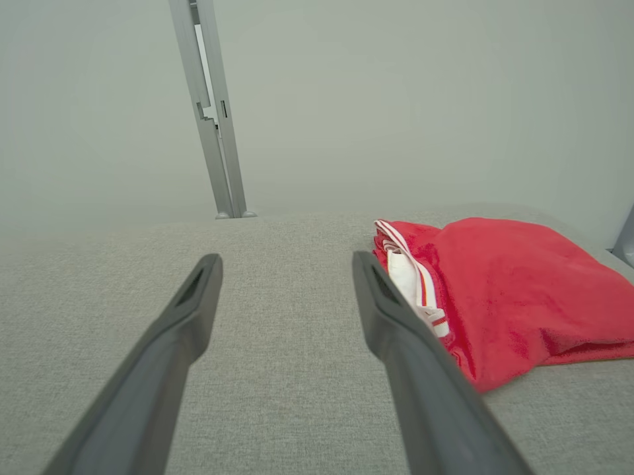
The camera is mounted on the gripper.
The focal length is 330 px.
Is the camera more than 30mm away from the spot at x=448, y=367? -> Yes.
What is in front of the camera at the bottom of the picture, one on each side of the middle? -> Two dark gripper fingers
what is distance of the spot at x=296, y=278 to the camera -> 349mm.
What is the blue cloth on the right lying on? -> The cloth is red, not blue; it's on a grey surface.
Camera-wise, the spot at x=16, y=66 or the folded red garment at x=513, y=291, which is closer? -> The folded red garment at x=513, y=291.
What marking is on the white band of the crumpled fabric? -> Red stripes
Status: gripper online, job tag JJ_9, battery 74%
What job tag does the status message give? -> JJ_9
